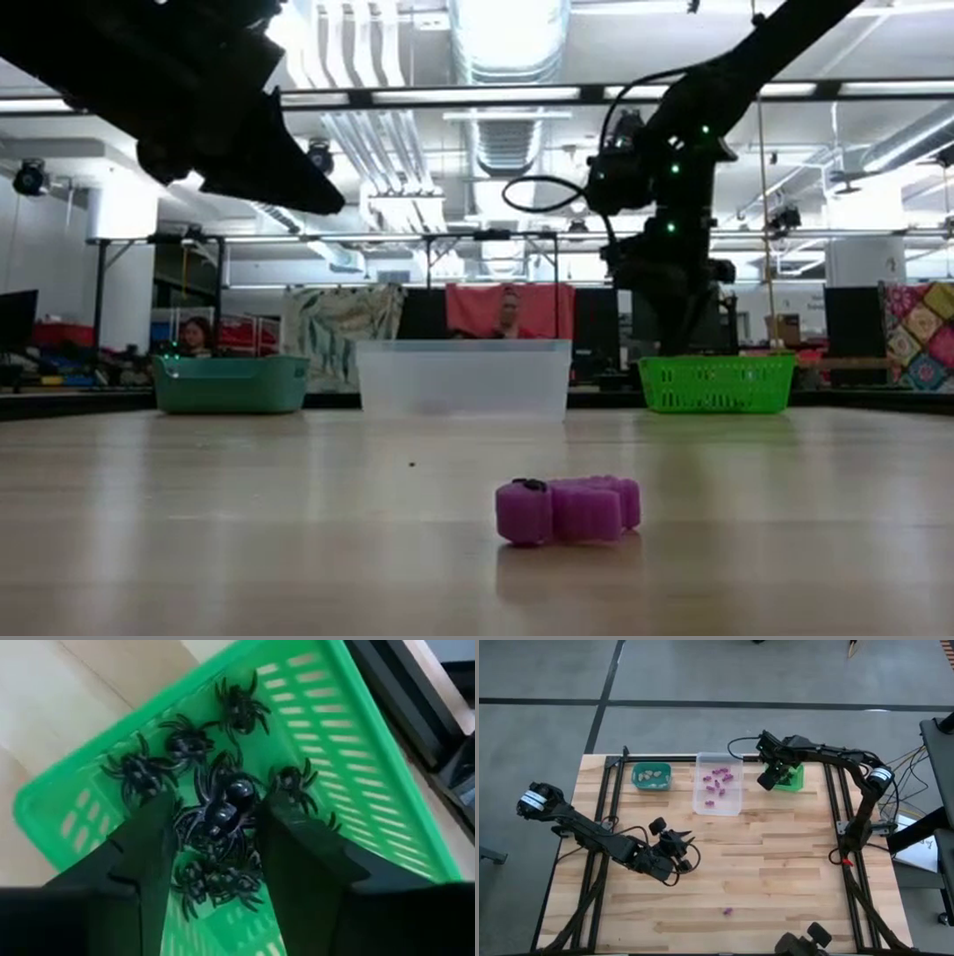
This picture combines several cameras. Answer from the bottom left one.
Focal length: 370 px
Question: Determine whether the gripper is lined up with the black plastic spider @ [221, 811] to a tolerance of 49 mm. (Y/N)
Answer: Y

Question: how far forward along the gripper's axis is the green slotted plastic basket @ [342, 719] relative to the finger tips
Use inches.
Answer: 1.3 in

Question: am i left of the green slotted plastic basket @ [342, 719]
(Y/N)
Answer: Y

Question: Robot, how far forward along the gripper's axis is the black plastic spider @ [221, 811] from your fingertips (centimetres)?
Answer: 5.4 cm

